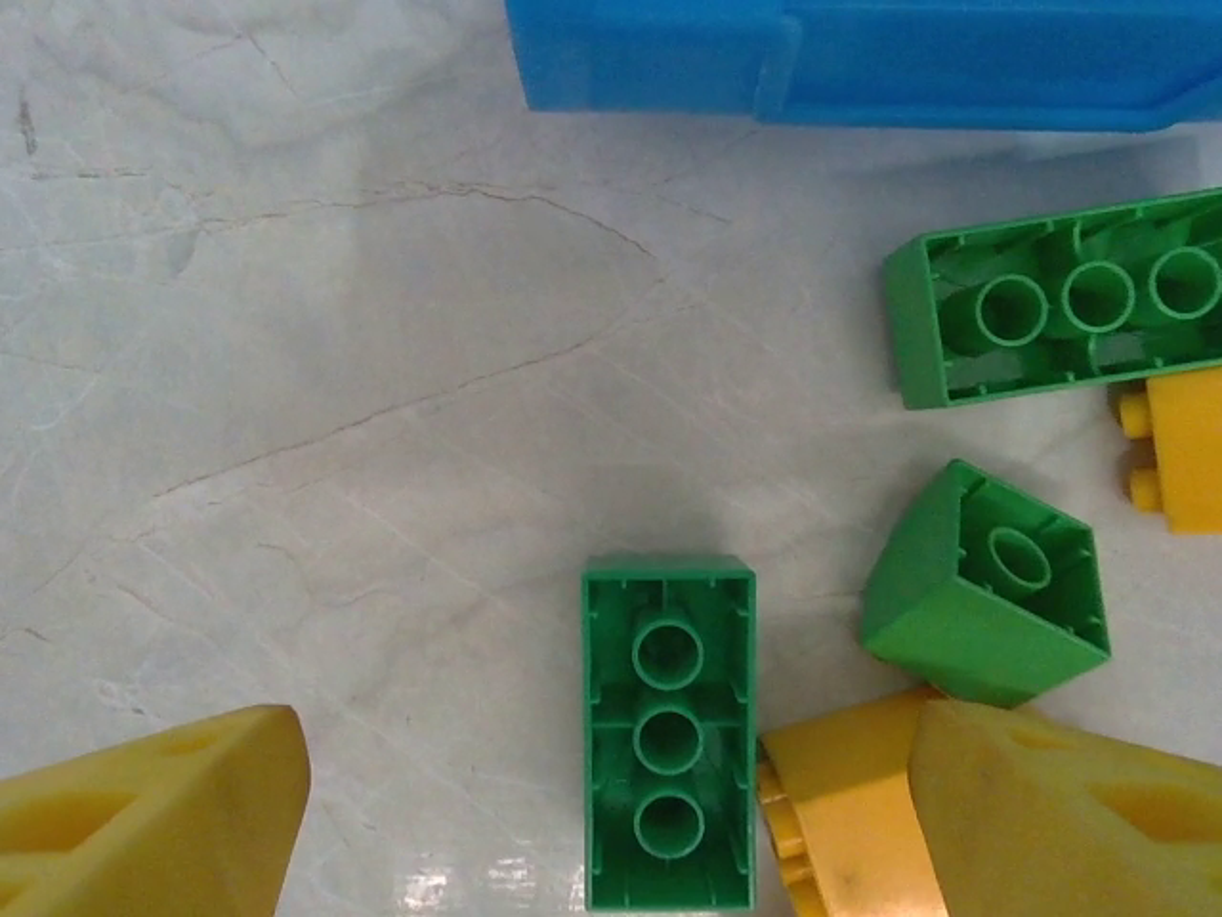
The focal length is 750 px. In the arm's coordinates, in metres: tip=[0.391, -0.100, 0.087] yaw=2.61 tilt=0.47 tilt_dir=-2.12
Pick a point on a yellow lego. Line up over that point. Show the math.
Yellow lego: pixel (833, 772)
Going straight down, the gripper lands at: (601, 647)
Error right in the image ≈ 0.041 m
Error up in the image ≈ -0.021 m
Image right, in the arm's axes = (cos(yaw), sin(yaw)) = (cos(2.61), sin(2.61)) = (-0.862, 0.507)
Image up, in the arm's axes = (-sin(yaw), cos(yaw)) = (-0.507, -0.862)
Move = error right · image right + error up · image up = 0.041 · (-0.862, 0.507) + (-0.021) · (-0.507, -0.862) = (-0.025, 0.039) m
New position = tip + move = (0.391, -0.100) + (-0.025, 0.039) = (0.366, -0.061) m
Length of the move = √((-0.025)² + 0.039²) = 0.046 m
Already lined up (within 0.02 m)? 0.046 ≥ 0.02, so no
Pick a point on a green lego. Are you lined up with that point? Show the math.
Green lego: pixel (982, 591)
Going straight down, the gripper lands at: (601, 647)
Error right in the image ≈ 0.064 m
Error up in the image ≈ 0.013 m
Image right, in the arm's axes = (cos(yaw), sin(yaw)) = (cos(2.61), sin(2.61)) = (-0.862, 0.507)
Image up, in the arm's axes = (-sin(yaw), cos(yaw)) = (-0.507, -0.862)
Move = error right · image right + error up · image up = 0.064 · (-0.862, 0.507) + 0.013 · (-0.507, -0.862) = (-0.062, 0.021) m
New position = tip + move = (0.391, -0.100) + (-0.062, 0.021) = (0.329, -0.079) m
Length of the move = √((-0.062)² + 0.021²) = 0.065 m
Lined up (within 0.02 m)? 0.065 ≥ 0.02, so no
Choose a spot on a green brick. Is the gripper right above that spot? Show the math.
Green brick: pixel (1089, 297)
Going straight down, the gripper lands at: (601, 647)
Error right in the image ≈ 0.092 m
Error up in the image ≈ 0.067 m
Image right, in the arm's axes = (cos(yaw), sin(yaw)) = (cos(2.61), sin(2.61)) = (-0.862, 0.507)
Image up, in the arm's axes = (-sin(yaw), cos(yaw)) = (-0.507, -0.862)
Move = error right · image right + error up · image up = 0.092 · (-0.862, 0.507) + 0.067 · (-0.507, -0.862) = (-0.113, -0.011) m
New position = tip + move = (0.391, -0.100) + (-0.113, -0.011) = (0.278, -0.111) m
Length of the move = √((-0.113)² + (-0.011)²) = 0.114 m
Lined up (within 0.02 m)? 0.114 ≥ 0.02, so no
